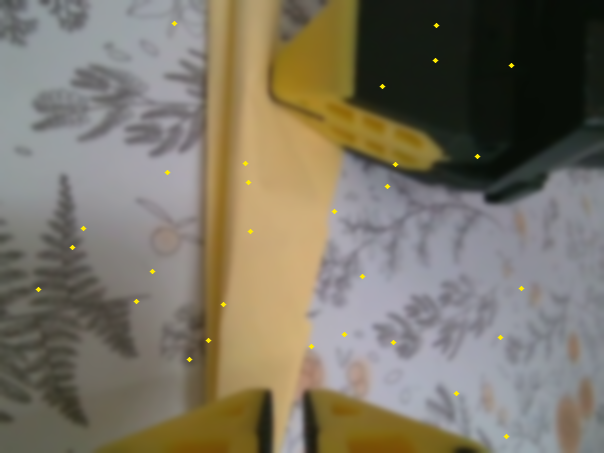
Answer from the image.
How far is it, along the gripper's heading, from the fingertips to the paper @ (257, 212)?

5.8 cm

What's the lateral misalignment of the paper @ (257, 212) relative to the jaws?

Left 1.0 cm

